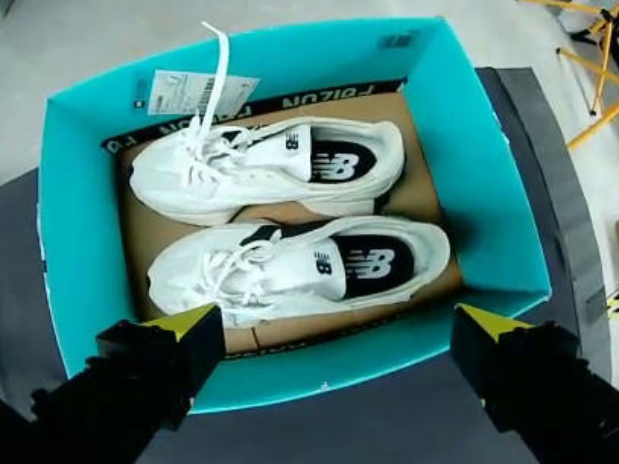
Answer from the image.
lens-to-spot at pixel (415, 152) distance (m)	0.375
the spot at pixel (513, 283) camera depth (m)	0.257
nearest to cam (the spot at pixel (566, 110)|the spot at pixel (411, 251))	spot at pixel (411, 251)
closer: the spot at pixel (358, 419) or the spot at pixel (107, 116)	spot at pixel (107, 116)
